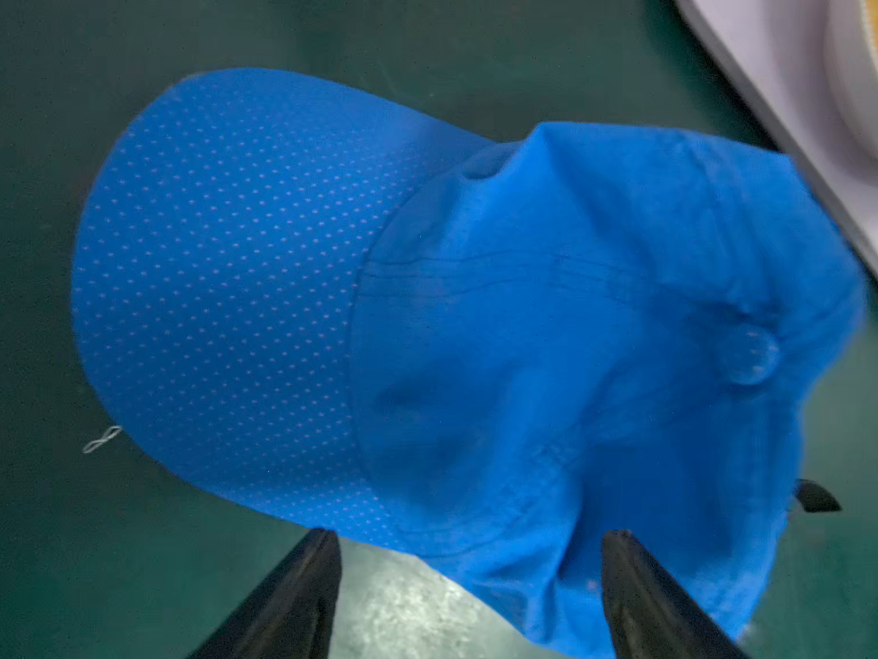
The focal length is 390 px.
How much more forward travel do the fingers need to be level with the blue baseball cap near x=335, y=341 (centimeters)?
4.8 cm
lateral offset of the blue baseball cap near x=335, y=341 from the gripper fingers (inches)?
1.7 in to the left
